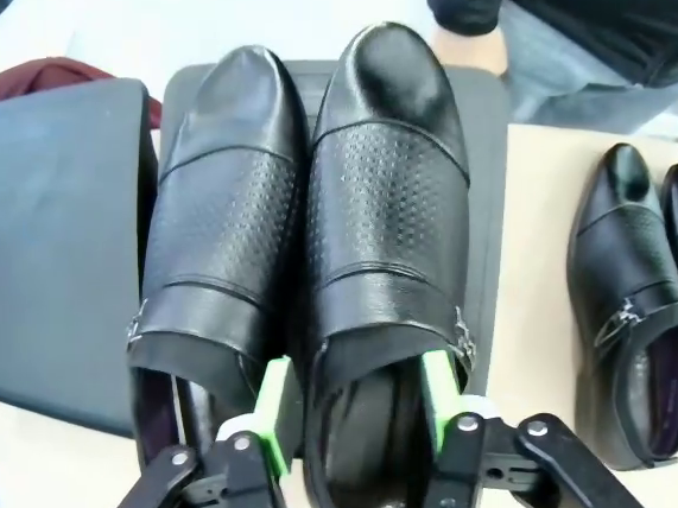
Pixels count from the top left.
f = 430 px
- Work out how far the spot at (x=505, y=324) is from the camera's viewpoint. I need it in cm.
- roughly 33.0 centimeters
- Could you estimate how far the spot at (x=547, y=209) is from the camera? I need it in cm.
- roughly 33.9 centimeters
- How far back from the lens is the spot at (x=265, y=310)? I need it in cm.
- roughly 18.3 centimeters
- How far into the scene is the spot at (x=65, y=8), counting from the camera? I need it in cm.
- roughly 158.4 centimeters
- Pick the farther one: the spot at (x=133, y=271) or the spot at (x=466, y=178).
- the spot at (x=133, y=271)
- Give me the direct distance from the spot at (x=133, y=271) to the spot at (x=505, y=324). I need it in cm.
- roughly 28.3 centimeters
